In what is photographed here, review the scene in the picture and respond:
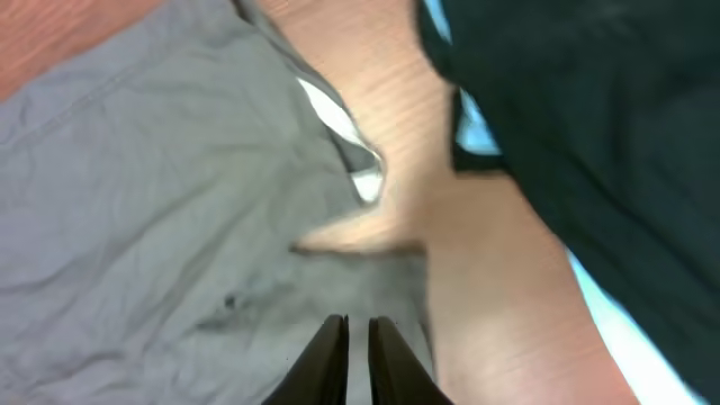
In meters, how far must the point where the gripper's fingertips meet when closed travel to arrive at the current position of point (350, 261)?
0.266

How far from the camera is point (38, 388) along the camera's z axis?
0.410m

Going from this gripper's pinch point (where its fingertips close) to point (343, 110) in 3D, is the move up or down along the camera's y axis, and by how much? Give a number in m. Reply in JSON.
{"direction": "up", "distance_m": 0.119}

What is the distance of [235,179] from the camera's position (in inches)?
13.82

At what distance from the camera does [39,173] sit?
37.8 centimetres

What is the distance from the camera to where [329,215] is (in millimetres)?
357

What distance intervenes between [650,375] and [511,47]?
31.7 centimetres

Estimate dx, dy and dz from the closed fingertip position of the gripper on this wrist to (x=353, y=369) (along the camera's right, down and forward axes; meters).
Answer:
(-0.003, 0.135, 0.272)

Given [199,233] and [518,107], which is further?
[199,233]

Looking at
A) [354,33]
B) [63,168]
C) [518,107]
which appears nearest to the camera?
[518,107]

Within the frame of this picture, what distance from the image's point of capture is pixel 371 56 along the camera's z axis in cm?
33.3

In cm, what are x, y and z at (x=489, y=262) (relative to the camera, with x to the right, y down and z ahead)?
(12.5, 5.8, 34.4)

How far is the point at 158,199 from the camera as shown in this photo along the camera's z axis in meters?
0.363

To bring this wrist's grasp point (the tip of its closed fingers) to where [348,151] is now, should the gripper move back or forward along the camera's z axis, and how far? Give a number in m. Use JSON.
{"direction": "forward", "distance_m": 0.251}

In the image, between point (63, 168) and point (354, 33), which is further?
point (63, 168)

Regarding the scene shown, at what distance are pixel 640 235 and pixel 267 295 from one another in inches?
13.39

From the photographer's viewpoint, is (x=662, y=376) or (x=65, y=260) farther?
(x=65, y=260)

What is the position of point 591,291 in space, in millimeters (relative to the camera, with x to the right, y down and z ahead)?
(215, 83, 332)

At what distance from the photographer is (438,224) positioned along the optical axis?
1.132 feet

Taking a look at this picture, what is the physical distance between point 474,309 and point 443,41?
0.248 meters

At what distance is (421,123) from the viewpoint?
33.5 cm

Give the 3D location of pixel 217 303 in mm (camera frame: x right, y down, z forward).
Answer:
(-143, 105, 374)

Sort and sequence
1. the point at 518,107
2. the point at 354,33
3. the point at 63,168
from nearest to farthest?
1. the point at 518,107
2. the point at 354,33
3. the point at 63,168

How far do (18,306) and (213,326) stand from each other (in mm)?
228

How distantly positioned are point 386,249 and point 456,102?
0.150 m

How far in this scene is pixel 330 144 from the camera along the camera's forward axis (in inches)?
13.66

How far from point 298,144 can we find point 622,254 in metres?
0.301
